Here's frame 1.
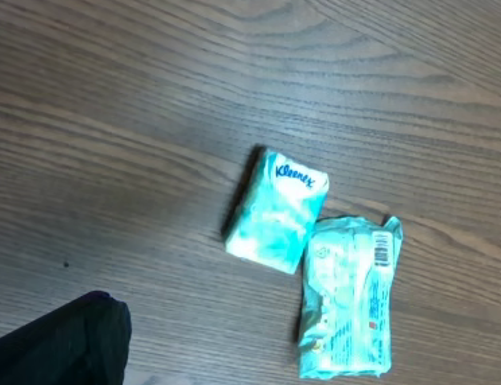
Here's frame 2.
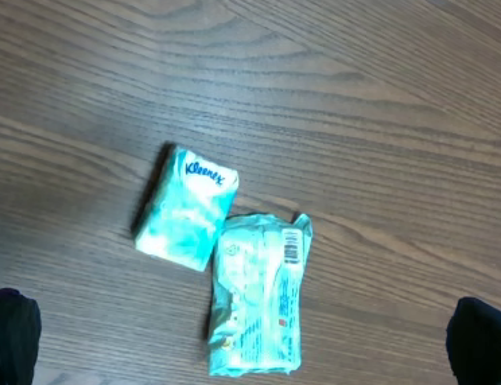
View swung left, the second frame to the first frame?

Yes.

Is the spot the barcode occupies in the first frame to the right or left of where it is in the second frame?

Right.

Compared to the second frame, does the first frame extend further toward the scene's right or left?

Left.

